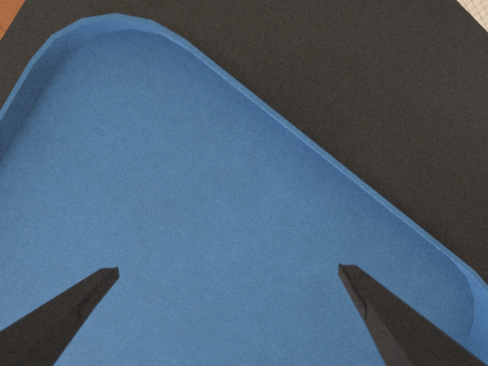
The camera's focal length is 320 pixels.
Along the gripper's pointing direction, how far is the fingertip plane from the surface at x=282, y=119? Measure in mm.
34 mm along the approach axis.

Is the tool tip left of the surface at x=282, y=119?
yes

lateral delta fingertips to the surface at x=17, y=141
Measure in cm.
10.9 cm left.

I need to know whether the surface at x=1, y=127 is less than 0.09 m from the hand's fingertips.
no

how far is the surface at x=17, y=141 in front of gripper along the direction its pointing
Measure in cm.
5.0 cm along the approach axis.

